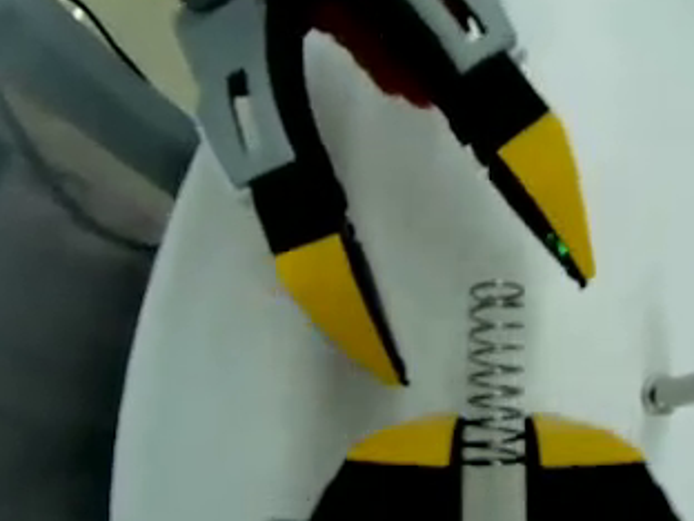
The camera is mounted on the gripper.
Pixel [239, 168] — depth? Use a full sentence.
Measured from the camera, pixel [239, 168] is 12.7 cm away.
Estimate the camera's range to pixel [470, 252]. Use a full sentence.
Seen from the camera, pixel [470, 252] lies at a depth of 19.6 cm.
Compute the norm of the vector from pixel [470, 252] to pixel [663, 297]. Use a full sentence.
A string stretched from pixel [470, 252] to pixel [663, 297] would measure 8.8 cm.
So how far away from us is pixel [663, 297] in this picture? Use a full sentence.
Relative to the camera, pixel [663, 297] sits at a depth of 16.6 cm.
